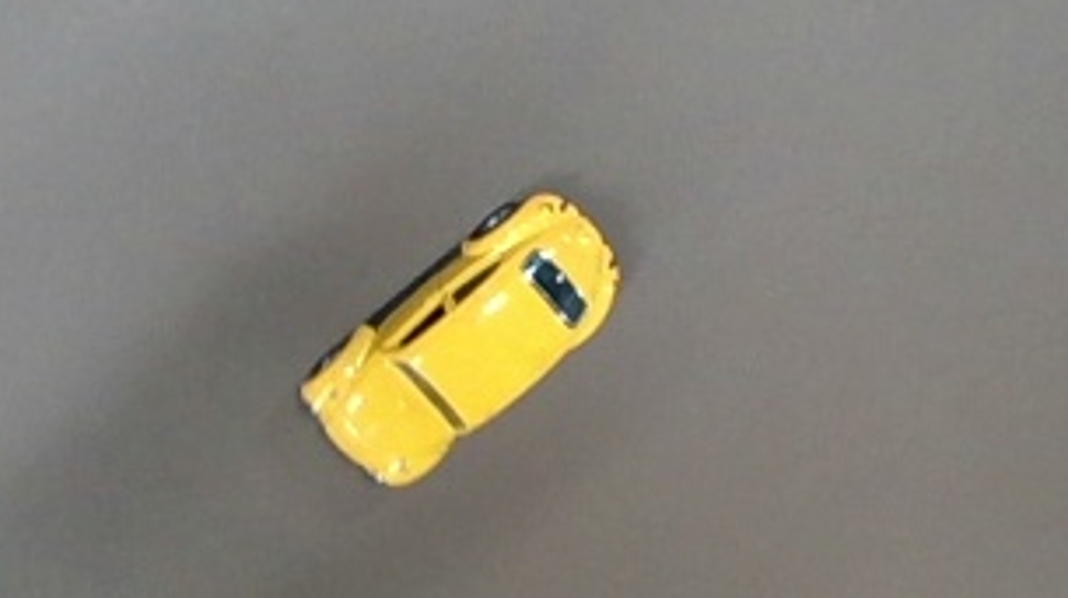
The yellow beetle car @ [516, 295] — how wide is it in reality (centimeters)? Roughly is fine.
Maybe 5 cm.

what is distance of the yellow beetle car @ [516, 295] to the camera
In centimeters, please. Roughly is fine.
42 cm, roughly.

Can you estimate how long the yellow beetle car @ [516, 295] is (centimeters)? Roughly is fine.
Around 11 cm, longest side.

